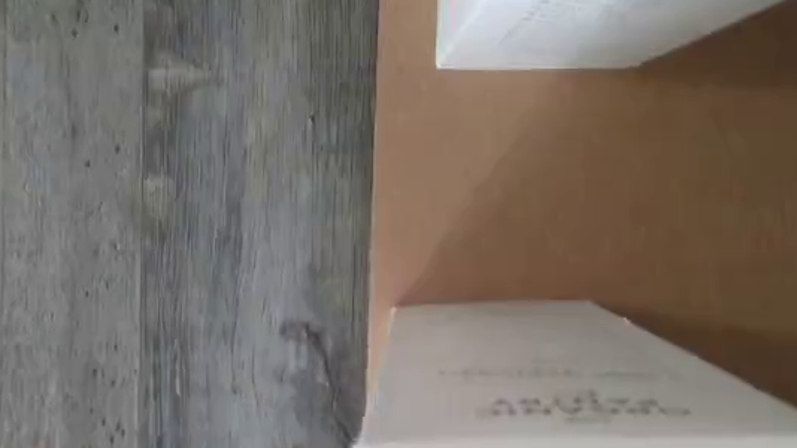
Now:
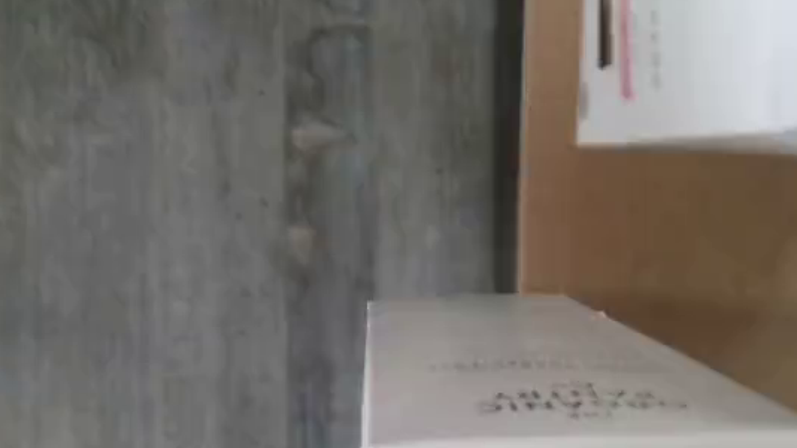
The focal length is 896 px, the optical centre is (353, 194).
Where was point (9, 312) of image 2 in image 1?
out of view
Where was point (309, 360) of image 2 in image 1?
[166, 326]
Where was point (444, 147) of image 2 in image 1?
[318, 90]
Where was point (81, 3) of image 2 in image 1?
out of view
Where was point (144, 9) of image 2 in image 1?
out of view
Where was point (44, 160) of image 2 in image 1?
out of view
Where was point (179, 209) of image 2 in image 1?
[22, 155]
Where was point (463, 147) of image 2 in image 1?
[340, 90]
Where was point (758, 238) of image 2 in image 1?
[641, 169]
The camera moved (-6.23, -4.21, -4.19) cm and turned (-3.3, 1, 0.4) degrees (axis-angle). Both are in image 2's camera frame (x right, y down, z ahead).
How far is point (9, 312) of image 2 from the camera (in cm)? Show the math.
In image 1: out of view, so can't triangulate
Depth by eye: about 40.2 cm
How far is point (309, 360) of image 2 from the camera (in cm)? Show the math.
In image 1: (166, 326)
Lens distortion: small
With the camera's turn undone = (166, 326) rotated by (3.3, -1, -0.4) degrees = (152, 275)
Shift in x = 152 - 309 = -157 px
Pixels from centre = 152 - 353 = -201 px
Depth = (focal length * move right - pixels from centre * move ahead) / shift = (896 * (-6.23) - (-201) * (-4.19)) / (-157) = (-5582.08 - 842.19) / (-157) = -6424.27 / (-157) = 40.9 cm
